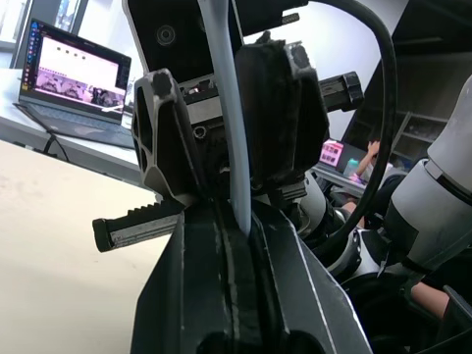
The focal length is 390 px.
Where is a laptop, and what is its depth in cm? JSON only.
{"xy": [75, 78], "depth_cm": 105.4}
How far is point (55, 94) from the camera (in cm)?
103.3
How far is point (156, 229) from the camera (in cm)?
14.0
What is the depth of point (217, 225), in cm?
7.3
